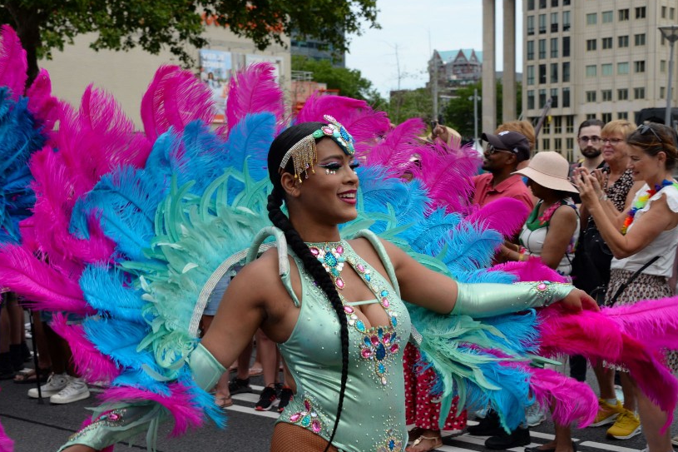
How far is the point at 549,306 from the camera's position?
306cm

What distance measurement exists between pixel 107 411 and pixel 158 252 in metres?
0.60

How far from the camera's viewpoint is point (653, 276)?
4974mm

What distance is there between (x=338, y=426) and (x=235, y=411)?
3.90m

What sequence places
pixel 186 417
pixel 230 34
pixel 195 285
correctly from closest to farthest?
pixel 186 417
pixel 195 285
pixel 230 34

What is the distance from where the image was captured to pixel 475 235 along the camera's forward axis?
10.6 feet

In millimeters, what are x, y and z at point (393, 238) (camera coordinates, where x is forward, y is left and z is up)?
(3184, -199, -46)

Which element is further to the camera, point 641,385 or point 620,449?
point 620,449

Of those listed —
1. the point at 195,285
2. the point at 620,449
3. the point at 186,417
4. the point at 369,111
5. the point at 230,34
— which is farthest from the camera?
the point at 230,34

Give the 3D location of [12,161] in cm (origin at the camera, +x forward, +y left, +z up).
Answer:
(477, 181, 36)

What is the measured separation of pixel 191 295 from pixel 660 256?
317 centimetres

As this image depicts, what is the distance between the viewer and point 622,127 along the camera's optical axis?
5976 millimetres

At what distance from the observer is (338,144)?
262cm

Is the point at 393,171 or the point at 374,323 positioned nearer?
the point at 374,323

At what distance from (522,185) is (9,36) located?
124 inches

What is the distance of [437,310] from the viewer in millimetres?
2939

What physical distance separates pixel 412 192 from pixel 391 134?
9.5 inches

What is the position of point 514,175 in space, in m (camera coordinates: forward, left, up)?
(5.49, -1.11, 0.32)

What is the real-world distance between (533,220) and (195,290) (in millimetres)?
3144

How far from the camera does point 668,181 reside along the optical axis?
485 centimetres

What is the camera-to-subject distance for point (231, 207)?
298cm

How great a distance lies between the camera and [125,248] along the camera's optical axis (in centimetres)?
275

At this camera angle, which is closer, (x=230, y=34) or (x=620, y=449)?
(x=620, y=449)
